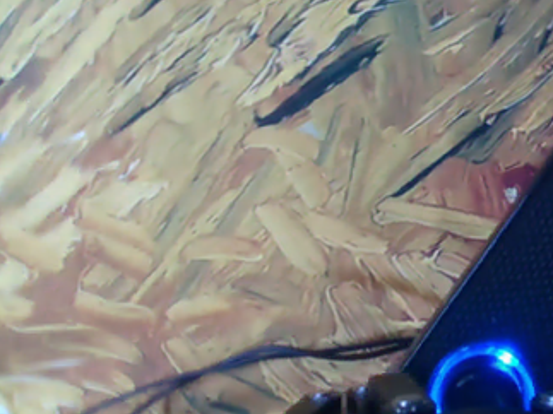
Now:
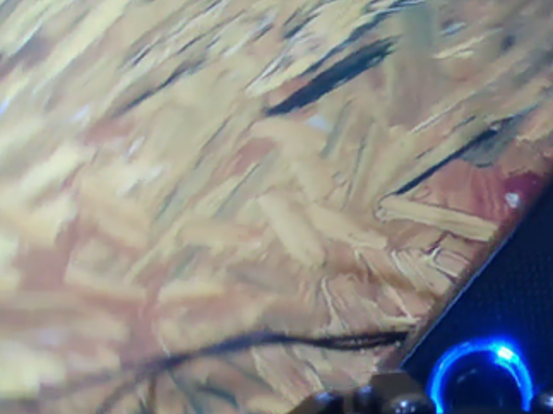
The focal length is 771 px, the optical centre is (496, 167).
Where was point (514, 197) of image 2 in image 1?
[512, 192]
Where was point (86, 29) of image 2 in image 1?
[76, 53]
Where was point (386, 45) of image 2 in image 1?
[374, 45]
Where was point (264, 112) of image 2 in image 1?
[257, 122]
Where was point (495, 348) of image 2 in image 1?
[494, 351]
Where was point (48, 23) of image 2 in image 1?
[43, 47]
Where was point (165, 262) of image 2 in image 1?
[170, 281]
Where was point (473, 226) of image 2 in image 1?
[472, 225]
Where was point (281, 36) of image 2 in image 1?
[269, 44]
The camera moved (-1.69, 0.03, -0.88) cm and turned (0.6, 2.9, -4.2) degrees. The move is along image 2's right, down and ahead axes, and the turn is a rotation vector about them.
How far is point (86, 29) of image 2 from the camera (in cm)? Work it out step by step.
In image 1: (76, 53)
Lens distortion: small
Without the rotation = (76, 53) rotated by (-0.6, -2.9, 4.2) degrees = (34, 25)
Shift in x = 34 - 86 = -52 px
Pixels from centre = 34 - 496 = -462 px
Depth = (focal length × move right - pixels from centre × move ahead) / shift = (771 × (-1.69) - (-462) × (-0.88)) / (-52) = (-1302.99 - 406.56) / (-52) = -1709.55 / (-52) = 32.9 cm
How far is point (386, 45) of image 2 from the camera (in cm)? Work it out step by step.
In image 1: (374, 45)
Lens distortion: small
Without the rotation = (374, 45) rotated by (-0.6, -2.9, 4.2) degrees = (343, 42)
Shift in x = 343 - 386 = -43 px
Pixels from centre = 343 - 496 = -153 px
Depth = (focal length × move right - pixels from centre × move ahead) / shift = (771 × (-1.69) - (-153) × (-0.88)) / (-43) = (-1302.99 - 134.64) / (-43) = -1437.63 / (-43) = 33.4 cm
